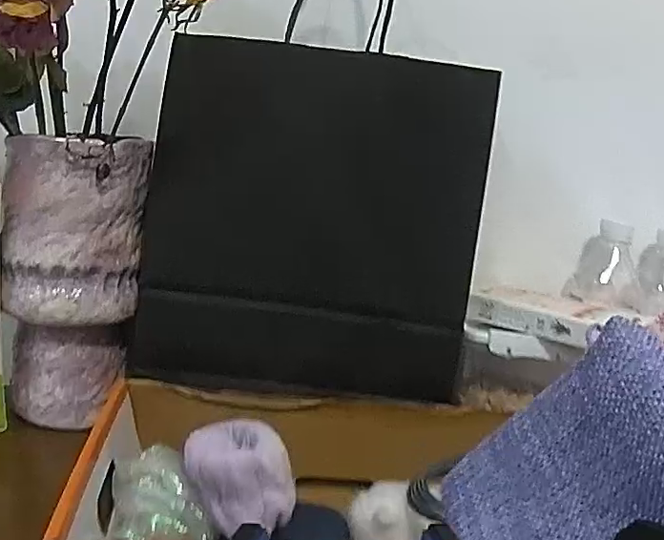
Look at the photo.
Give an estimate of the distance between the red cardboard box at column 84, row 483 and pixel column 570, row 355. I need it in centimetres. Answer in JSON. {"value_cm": 38.2}
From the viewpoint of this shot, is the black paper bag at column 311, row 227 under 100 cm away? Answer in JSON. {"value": true}
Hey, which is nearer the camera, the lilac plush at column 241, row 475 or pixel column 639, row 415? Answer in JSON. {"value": "pixel column 639, row 415"}
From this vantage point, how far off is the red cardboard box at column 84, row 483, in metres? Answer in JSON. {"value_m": 0.343}
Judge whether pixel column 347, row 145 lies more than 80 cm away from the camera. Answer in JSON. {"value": false}
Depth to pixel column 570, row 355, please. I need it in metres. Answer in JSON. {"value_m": 0.545}
